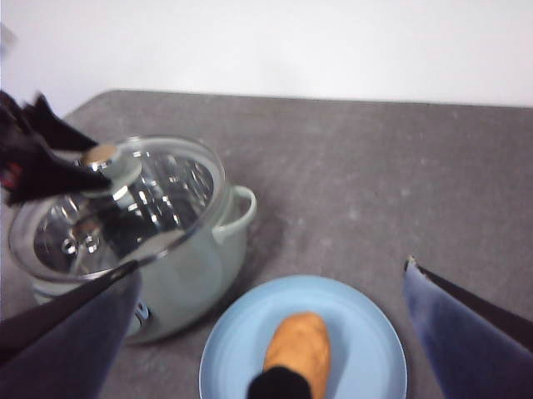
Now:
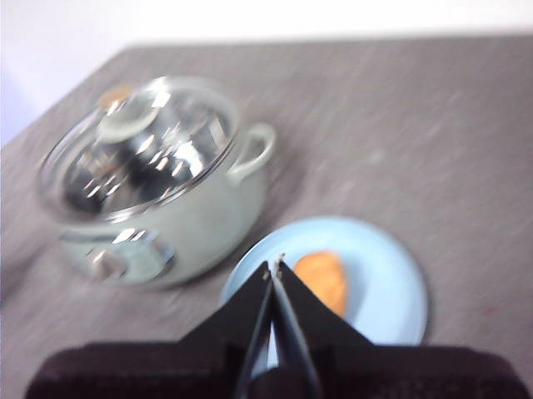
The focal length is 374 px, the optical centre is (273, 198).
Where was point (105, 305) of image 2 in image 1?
hidden
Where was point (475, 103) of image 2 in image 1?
[443, 167]
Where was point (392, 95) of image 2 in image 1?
[367, 154]
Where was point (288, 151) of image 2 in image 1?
[268, 204]
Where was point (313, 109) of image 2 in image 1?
[292, 163]
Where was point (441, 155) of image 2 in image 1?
[414, 216]
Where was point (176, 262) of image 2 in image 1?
[153, 321]
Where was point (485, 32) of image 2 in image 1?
[449, 101]
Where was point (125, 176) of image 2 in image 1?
[101, 226]
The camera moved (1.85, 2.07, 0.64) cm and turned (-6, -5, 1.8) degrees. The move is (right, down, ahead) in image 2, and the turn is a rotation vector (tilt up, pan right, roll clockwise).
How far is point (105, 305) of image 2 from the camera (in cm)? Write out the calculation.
In image 1: hidden, so can't triangulate
Depth: about 45.6 cm
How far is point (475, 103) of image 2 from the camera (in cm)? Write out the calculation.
In image 1: (443, 167)
Lens distortion: small
Without the rotation = (443, 167) rotated by (6, 5, -1.8) degrees = (485, 118)
Disparity in y = 118 - 103 = 15 px
Pixels from centre = 118 - 198 = -80 px
Depth = (focal length * move down - pixels from centre * move ahead) / disparity = (374 * 2.07 - (-80) * 0.64) / 15 = (774.18 - (-51.2)) / 15 = 825.38 / 15 = 55.0 cm
